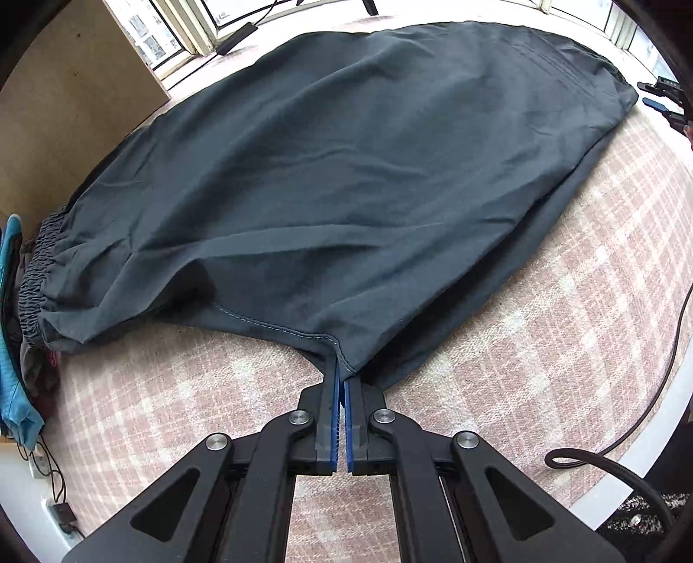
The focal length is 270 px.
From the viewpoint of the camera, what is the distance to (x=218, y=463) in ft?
0.181

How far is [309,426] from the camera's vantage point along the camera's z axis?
2.89 inches

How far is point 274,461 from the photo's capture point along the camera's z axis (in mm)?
58

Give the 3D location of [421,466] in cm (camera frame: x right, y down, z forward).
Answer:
(2.0, 4.4, 5.5)

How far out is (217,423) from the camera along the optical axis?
0.148 meters

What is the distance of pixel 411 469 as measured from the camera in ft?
0.180

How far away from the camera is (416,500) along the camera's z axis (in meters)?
0.044

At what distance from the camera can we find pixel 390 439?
0.070 meters

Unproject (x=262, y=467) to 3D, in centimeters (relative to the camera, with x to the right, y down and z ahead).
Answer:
(-2.0, 4.4, 5.5)

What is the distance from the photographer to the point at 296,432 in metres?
0.070

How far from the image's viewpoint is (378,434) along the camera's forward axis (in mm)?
72
